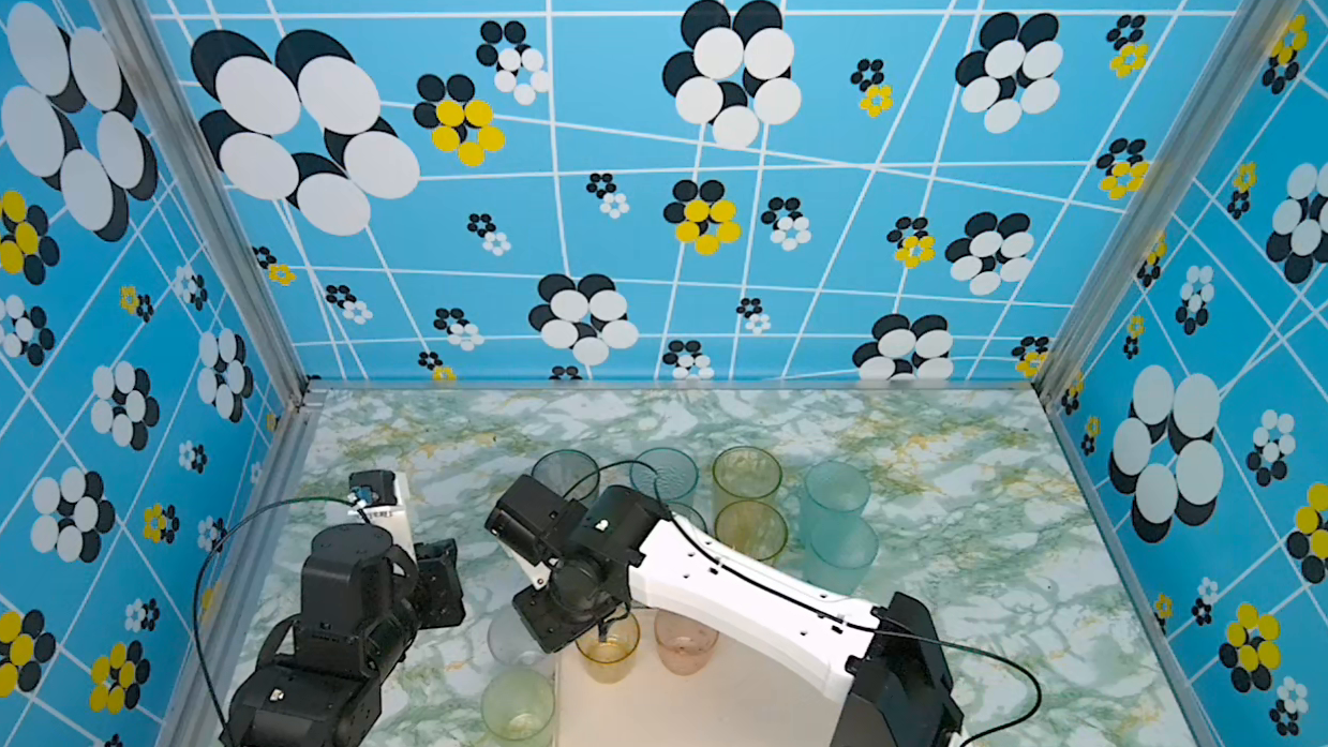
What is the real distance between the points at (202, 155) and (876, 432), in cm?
97.0
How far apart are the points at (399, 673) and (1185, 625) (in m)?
0.96
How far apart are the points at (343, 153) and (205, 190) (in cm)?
17.4
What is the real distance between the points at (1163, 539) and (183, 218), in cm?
130.3
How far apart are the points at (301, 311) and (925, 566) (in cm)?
94.7
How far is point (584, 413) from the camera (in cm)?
120.2
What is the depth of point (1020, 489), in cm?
111.0
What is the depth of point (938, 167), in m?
0.99
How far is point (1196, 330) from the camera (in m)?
0.96
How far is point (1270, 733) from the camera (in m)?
0.84
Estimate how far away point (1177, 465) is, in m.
0.99
